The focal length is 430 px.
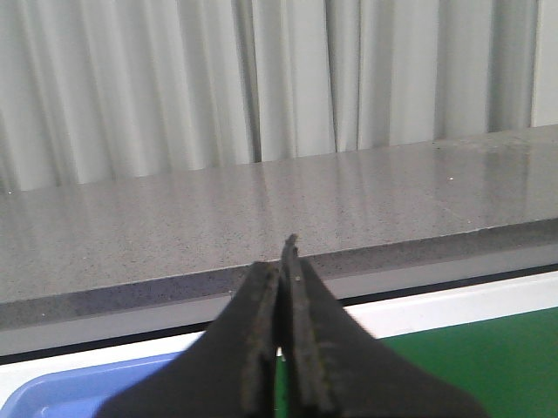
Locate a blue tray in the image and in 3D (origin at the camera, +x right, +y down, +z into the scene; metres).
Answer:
(70,392), at (-0.250, 0.242, 0.513)

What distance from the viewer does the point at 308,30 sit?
112.2 centimetres

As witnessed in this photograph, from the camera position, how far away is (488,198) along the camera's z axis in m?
0.762

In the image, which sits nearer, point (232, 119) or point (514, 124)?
point (232, 119)

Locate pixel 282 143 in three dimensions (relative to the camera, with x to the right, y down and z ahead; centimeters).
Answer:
(0.9, -13.5, 123.7)

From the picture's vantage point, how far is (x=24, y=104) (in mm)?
1101

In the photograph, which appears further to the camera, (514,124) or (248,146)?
(514,124)

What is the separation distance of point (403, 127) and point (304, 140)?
299 mm

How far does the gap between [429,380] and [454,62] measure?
133.3 centimetres

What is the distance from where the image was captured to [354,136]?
1.251m

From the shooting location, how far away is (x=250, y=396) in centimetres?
6.2

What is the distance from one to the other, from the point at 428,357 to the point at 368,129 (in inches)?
34.84

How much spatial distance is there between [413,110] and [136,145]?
790mm

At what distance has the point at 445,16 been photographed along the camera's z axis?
3.910 feet

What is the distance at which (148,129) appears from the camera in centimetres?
115.9

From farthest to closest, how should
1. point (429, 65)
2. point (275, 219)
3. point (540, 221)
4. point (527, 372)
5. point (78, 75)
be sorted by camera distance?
1. point (429, 65)
2. point (78, 75)
3. point (275, 219)
4. point (540, 221)
5. point (527, 372)

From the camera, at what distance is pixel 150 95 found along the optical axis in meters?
1.140

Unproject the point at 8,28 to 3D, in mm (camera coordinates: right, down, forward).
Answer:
(-656, -390, 1039)
